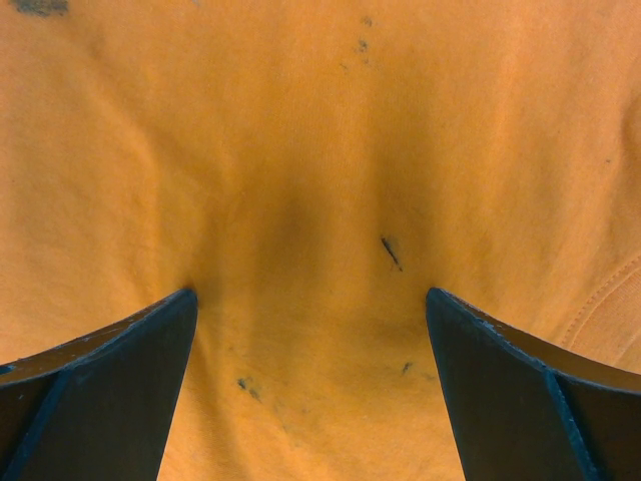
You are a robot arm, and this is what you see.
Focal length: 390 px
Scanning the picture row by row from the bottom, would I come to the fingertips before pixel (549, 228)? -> yes
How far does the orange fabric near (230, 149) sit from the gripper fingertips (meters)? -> 0.061 meters
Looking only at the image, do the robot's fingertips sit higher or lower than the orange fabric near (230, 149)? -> lower
